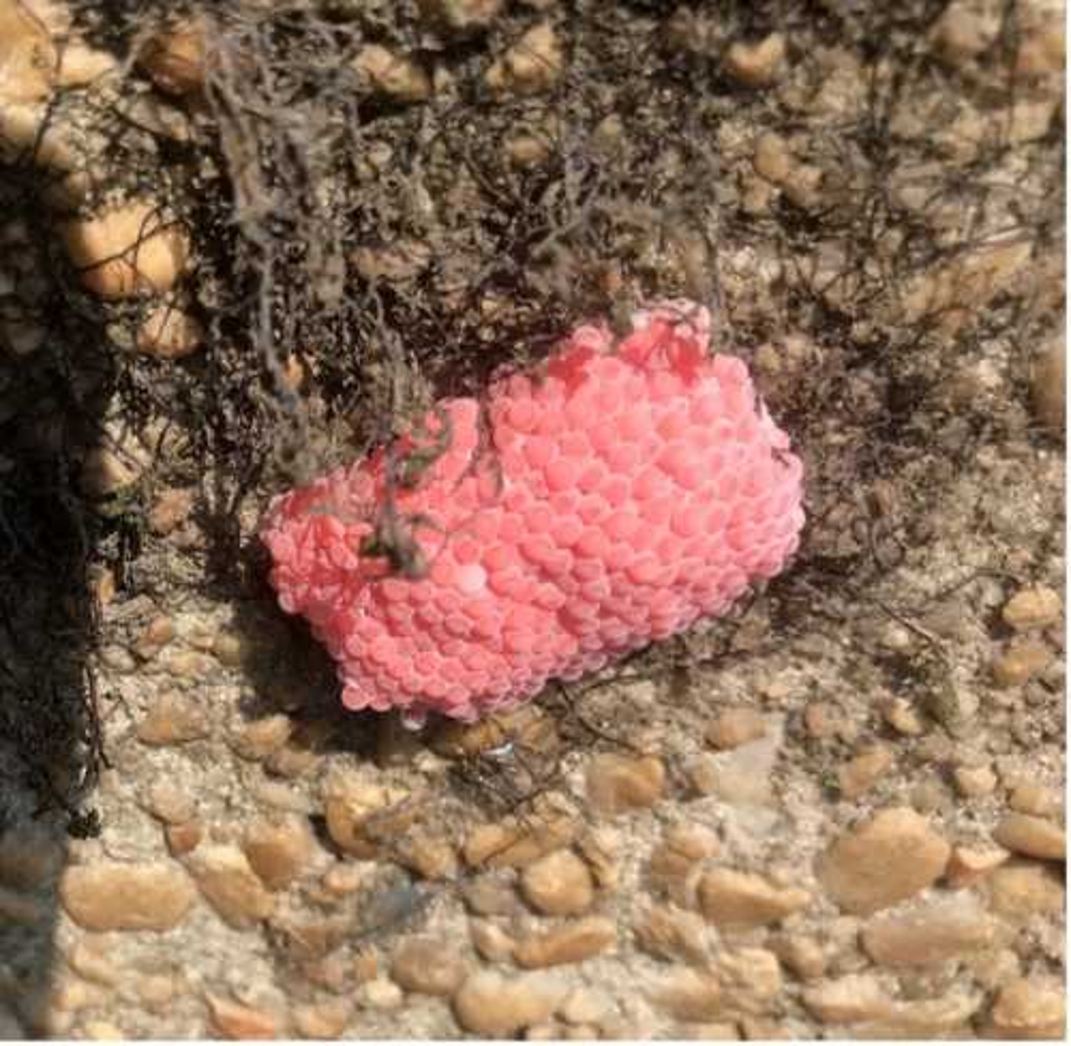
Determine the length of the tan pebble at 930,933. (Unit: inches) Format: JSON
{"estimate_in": 0.5}

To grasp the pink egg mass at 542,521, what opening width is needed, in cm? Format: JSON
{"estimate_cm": 2.5}

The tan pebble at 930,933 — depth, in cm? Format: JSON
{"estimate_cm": 22.4}

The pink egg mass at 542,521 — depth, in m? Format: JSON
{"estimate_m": 0.192}

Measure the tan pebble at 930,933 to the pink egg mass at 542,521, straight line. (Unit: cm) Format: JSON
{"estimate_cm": 6.4}

